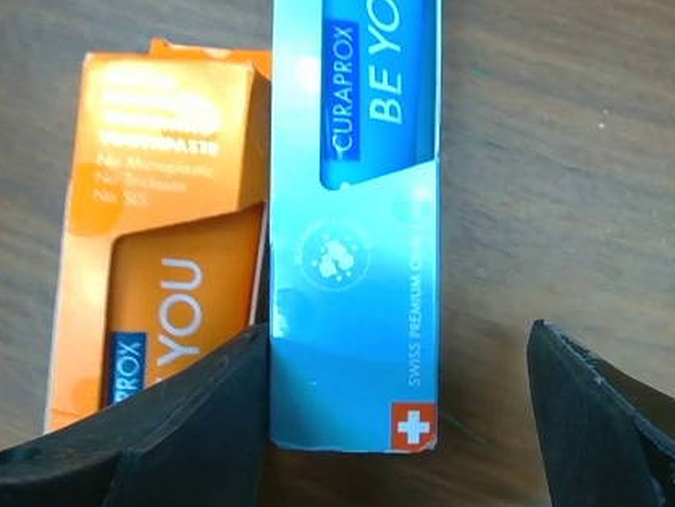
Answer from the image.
Question: how far away is the spot at pixel (596, 380) from the camera in this shot
Round it.
Answer: 10 cm

Question: From the camera's point of view, is the spot at pixel (327, 217) more than 9 cm away?
Answer: yes

Question: Please determine how far apart the spot at pixel (171, 152) and the spot at pixel (139, 446) are. Round it.
Answer: 8 cm

